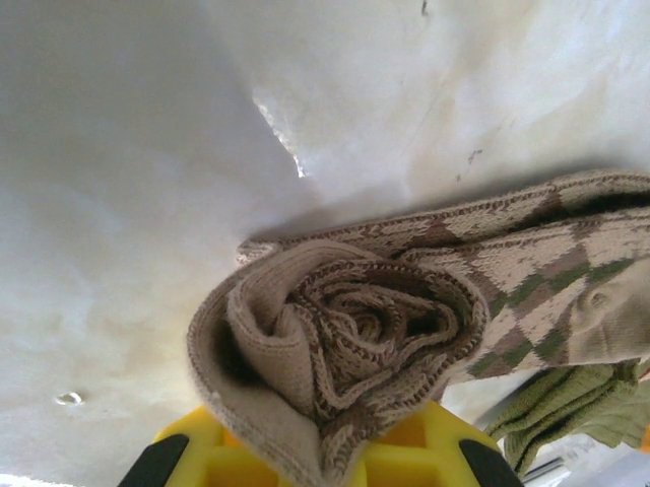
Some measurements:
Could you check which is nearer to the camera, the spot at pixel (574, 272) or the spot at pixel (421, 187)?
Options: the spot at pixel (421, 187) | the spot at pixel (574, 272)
the spot at pixel (421, 187)

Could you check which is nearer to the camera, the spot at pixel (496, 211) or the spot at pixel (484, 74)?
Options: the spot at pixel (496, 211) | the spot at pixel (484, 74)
the spot at pixel (484, 74)

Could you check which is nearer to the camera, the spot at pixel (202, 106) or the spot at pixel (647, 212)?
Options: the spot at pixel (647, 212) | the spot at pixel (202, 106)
the spot at pixel (202, 106)

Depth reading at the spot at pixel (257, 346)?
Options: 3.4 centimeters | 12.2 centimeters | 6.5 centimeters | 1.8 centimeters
6.5 centimeters

